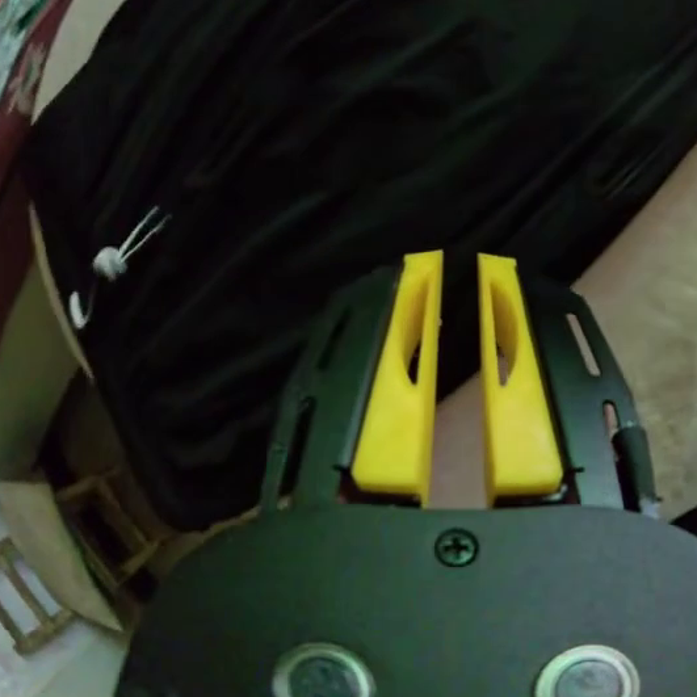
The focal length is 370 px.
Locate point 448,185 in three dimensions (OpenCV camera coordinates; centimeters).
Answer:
(5.9, -10.0, 20.8)

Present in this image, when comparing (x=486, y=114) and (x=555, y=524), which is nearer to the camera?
(x=555, y=524)

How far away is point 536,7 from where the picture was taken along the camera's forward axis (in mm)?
167

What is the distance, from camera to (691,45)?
13.2 cm

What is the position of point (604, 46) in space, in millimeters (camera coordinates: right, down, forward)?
(173, -215, 159)

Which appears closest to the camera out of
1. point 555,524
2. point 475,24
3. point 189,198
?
point 555,524

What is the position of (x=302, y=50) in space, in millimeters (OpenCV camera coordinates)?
(-50, -213, 220)

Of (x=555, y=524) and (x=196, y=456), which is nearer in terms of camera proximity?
(x=555, y=524)

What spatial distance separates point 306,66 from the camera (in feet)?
0.725

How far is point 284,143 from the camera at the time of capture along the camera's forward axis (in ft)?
0.768

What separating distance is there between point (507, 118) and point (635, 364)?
195 millimetres

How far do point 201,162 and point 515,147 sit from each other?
233 millimetres

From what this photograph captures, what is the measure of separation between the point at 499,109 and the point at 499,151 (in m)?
0.031

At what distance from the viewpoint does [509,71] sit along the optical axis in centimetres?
18.3

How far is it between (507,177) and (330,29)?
0.176 metres

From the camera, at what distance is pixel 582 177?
18.6 centimetres

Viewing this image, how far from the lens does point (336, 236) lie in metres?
0.232

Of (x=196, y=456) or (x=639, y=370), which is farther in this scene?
(x=196, y=456)

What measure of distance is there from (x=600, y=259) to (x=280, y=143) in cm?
24.0

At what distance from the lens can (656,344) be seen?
0.655 ft

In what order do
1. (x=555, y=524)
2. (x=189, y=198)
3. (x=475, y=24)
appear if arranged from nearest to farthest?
(x=555, y=524) → (x=475, y=24) → (x=189, y=198)

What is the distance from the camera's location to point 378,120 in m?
0.212

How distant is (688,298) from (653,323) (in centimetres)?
3.7
